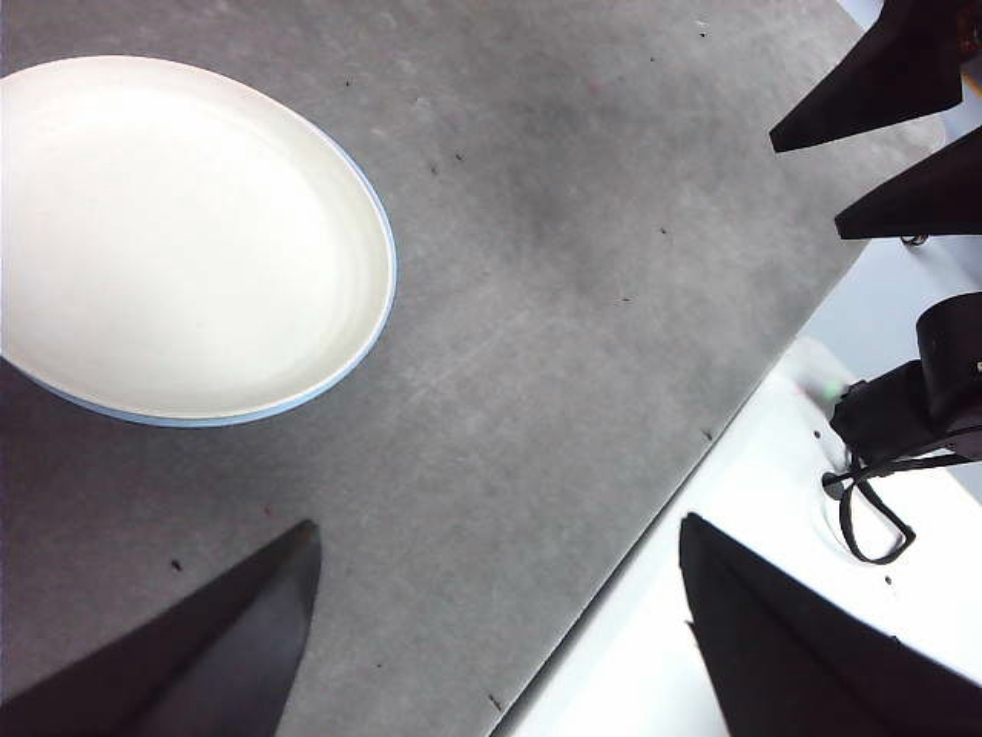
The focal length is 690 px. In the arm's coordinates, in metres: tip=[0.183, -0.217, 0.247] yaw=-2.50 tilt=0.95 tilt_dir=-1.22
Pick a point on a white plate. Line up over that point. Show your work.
White plate: at (177, 232)
Spot straight below the gripper: (313, 685)
Error right in the image ≈ -0.093 m
Error up in the image ≈ 0.177 m
Image right, in the arm's axes = (cos(yaw), sin(yaw)) = (cos(-2.50), sin(-2.50)) = (-0.801, -0.598)
Image up, in the arm's axes = (-sin(yaw), cos(yaw)) = (0.598, -0.801)
Move = error right × image right + error up × image up = -0.093 × (-0.801, -0.598) + 0.177 × (0.598, -0.801) = (0.180, -0.086) m
New position = tip + move = (0.183, -0.217) + (0.180, -0.086) = (0.363, -0.303) m
Length of the move = √(0.180² + (-0.086)²) = 0.199 m
Lined up already (within 0.02 m)? 0.199 ≥ 0.02, so no
